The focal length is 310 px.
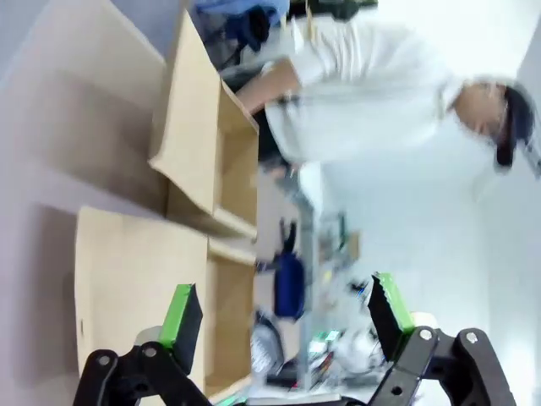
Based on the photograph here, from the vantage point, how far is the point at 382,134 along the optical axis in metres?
0.829

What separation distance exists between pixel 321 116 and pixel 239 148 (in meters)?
0.295

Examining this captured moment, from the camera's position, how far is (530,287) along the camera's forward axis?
218.1cm

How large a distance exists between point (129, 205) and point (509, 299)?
3.546 meters

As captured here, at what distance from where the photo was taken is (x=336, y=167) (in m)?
3.497

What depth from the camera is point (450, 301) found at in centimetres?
294.8

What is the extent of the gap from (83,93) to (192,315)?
344mm

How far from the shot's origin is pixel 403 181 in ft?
11.654

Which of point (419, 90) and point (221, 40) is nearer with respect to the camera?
point (419, 90)

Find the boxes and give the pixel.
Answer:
(215,161)

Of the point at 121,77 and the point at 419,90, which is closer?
the point at 121,77

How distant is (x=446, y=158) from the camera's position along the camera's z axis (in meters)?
3.027

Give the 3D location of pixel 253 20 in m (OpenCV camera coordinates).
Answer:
(-0.132, -1.434, 2.059)

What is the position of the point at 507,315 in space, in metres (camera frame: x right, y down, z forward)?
(2.510, 1.138, 2.407)

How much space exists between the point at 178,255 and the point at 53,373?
0.214 meters

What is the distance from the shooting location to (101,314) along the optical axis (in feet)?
0.806

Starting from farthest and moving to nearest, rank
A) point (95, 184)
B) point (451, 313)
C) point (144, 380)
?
point (451, 313)
point (95, 184)
point (144, 380)

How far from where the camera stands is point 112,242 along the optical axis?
0.926 ft
